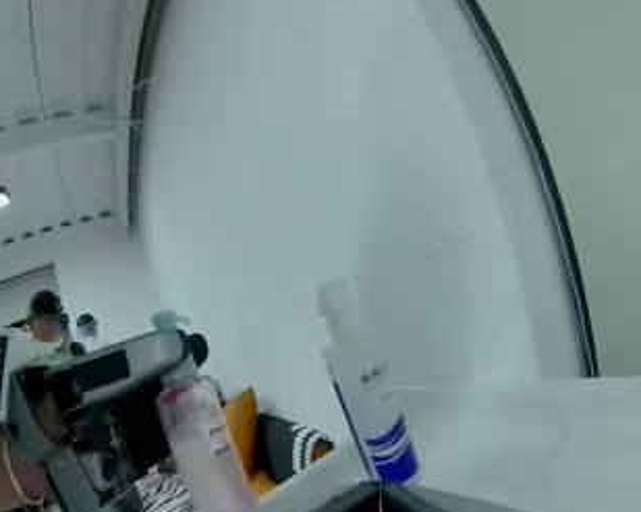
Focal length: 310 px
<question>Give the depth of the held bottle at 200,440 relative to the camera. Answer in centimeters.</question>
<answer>18.7 centimeters</answer>
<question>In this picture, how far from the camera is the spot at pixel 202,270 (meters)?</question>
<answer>1.391 meters</answer>
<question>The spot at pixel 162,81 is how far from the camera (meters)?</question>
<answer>1.536 meters</answer>
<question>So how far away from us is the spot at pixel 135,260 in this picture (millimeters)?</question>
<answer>3229 millimeters</answer>
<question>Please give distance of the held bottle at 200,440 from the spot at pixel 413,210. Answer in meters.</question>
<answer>0.371 meters</answer>
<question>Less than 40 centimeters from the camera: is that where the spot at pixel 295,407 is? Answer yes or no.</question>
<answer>no</answer>
